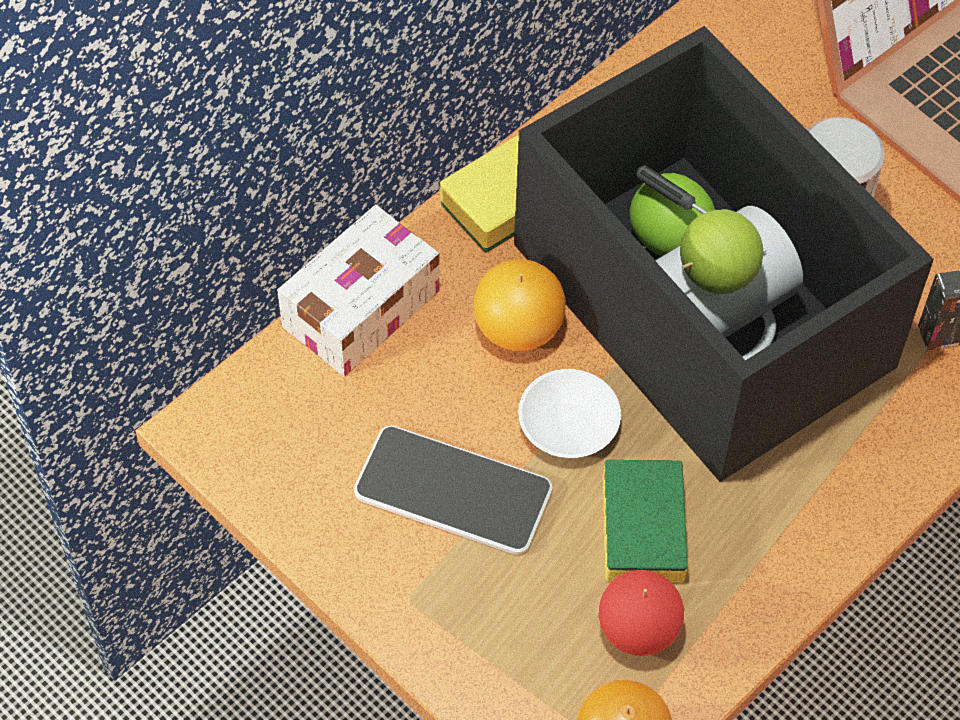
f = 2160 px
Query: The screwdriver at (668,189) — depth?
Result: About 1.87 m.
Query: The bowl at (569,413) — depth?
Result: About 1.87 m.
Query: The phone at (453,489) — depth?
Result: About 1.82 m.
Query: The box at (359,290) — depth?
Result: About 1.86 m.
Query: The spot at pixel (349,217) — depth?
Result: About 2.33 m.
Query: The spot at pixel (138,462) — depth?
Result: About 2.33 m.
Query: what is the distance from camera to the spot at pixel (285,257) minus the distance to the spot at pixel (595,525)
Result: 0.47 m more distance.
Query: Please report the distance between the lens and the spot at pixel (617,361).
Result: I'd estimate 1.89 m.
